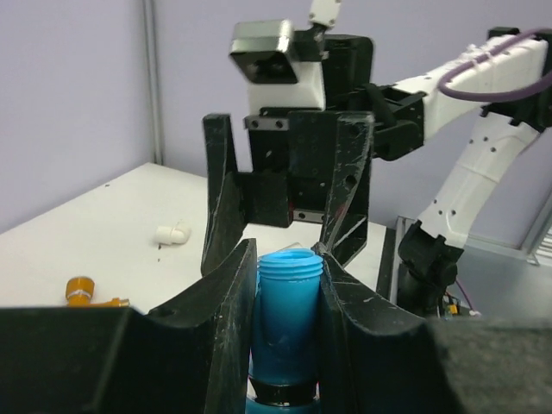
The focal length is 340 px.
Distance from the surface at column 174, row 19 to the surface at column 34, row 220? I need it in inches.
22.8 in.

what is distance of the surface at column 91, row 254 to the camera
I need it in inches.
24.6 in.

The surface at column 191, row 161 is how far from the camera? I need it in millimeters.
1022 mm.

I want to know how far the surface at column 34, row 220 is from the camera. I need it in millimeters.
695 mm.

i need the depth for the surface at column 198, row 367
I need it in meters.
0.055 m.

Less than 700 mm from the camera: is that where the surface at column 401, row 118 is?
Yes.

